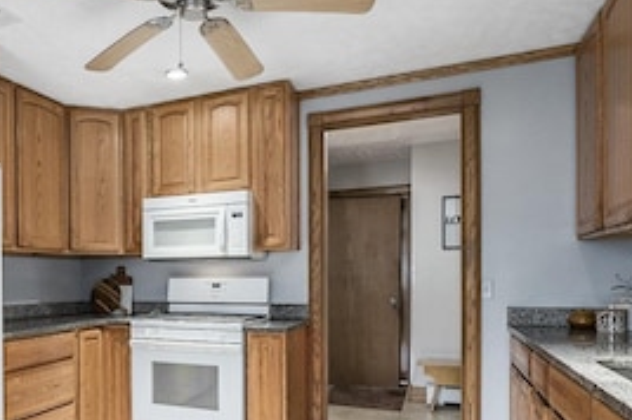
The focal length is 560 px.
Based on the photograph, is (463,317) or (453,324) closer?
(463,317)

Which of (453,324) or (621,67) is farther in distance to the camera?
(453,324)

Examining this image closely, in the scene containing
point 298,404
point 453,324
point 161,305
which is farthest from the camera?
point 453,324

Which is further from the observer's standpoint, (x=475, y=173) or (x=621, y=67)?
(x=475, y=173)

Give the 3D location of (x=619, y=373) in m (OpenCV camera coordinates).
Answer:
(0.89, 0.54, 2.07)

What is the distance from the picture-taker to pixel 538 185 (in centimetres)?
361

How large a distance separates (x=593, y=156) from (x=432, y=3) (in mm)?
1043

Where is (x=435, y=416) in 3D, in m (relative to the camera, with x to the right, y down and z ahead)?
(0.87, 1.68, 4.76)

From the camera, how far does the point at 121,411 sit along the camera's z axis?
10.7ft

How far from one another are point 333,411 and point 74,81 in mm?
3302

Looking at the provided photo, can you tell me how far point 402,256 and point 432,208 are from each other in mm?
587

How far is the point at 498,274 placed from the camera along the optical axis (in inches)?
141

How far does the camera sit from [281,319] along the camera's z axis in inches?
143

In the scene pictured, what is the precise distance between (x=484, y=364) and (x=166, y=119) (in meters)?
2.48

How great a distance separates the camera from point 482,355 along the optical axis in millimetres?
3547

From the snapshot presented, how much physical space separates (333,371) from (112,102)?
11.9 feet

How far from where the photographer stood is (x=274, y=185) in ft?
11.7

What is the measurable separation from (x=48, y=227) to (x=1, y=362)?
3.99ft

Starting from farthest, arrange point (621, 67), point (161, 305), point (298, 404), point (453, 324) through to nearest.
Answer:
point (453, 324)
point (161, 305)
point (298, 404)
point (621, 67)

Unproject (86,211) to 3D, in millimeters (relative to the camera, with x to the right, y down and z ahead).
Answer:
(-1598, -2, 3624)

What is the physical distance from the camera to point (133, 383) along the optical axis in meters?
3.21

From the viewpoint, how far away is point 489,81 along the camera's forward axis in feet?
12.2

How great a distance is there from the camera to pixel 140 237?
375 centimetres
